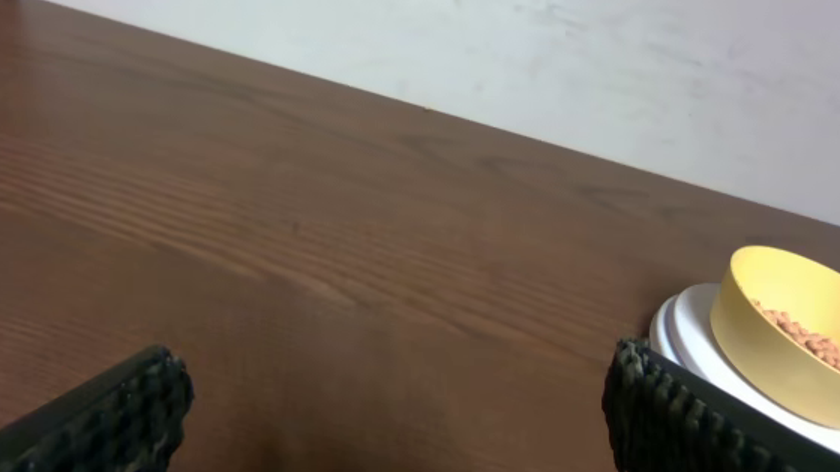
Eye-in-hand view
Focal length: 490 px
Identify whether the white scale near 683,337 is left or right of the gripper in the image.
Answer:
For the white scale near 683,337, it's right.
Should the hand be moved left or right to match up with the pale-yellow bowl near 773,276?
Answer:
The pale-yellow bowl near 773,276? right.
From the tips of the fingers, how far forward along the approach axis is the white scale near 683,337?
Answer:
That'd be 6.8 in.
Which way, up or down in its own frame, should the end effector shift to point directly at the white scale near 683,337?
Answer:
To aim directly at the white scale near 683,337, the end effector must shift, in its own frame, down.
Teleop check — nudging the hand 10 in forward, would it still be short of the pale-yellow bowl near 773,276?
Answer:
Nope
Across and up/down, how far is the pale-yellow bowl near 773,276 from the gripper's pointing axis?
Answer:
It's 10.2 in right and 4.7 in down in the gripper's frame.
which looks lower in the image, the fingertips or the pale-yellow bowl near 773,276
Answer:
The fingertips are lower in the image.
